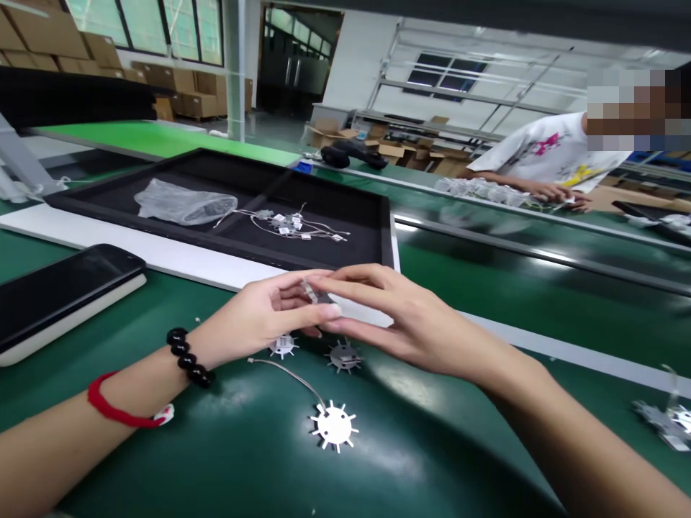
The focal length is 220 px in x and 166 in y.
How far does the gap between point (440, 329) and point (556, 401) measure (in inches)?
3.54

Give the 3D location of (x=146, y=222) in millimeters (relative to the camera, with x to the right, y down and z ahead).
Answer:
(-296, -72, 276)

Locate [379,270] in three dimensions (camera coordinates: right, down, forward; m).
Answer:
(0.026, 0.013, 0.198)

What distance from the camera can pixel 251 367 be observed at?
224mm

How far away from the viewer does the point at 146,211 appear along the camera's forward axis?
0.290m

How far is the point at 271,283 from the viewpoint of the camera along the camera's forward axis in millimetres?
184

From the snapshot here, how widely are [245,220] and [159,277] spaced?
0.602 ft

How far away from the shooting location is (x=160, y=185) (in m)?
0.338

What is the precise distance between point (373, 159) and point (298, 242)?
736 mm

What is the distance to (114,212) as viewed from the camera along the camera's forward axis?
10.70 inches

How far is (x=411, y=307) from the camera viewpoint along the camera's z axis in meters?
0.167

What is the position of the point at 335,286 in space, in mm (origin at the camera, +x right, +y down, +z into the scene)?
(-9, 28, 175)

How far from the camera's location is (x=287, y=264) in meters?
0.309

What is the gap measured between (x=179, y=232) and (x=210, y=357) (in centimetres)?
25.5

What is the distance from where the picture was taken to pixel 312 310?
0.170 metres

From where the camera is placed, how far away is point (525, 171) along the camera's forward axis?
117.6 centimetres

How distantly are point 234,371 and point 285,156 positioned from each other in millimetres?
829

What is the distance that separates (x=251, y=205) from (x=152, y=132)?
723 mm
